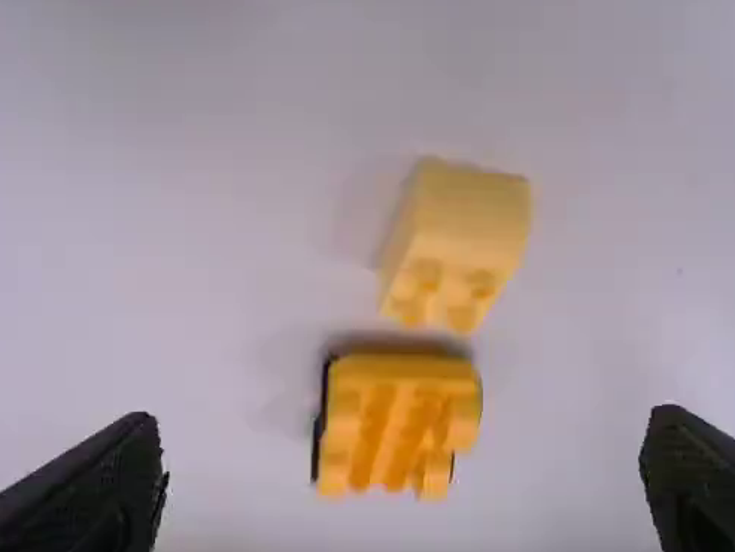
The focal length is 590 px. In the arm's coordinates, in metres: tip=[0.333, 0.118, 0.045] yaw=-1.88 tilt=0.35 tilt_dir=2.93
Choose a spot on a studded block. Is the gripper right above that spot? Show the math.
Studded block: pixel (465, 221)
Where the gripper would land: (393, 139)
Gap right in the image ≈ 0.018 m
Gap up in the image ≈ -0.018 m
Image right, in the arm's axes = (cos(yaw), sin(yaw)) = (cos(-1.88), sin(-1.88)) = (-0.304, -0.953)
Image up, in the arm's axes = (-sin(yaw), cos(yaw)) = (0.953, -0.304)
Move = gap right × image right + gap up × image up = 0.018 × (-0.304, -0.953) + (-0.018) × (0.953, -0.304) = (-0.023, -0.012) m
New position = tip + move = (0.333, 0.118) + (-0.023, -0.012) = (0.310, 0.106) m
Length of the move = √((-0.023)² + (-0.012)²) = 0.026 m
Lined up (within 0.02 m)? 0.026 ≥ 0.02, so no
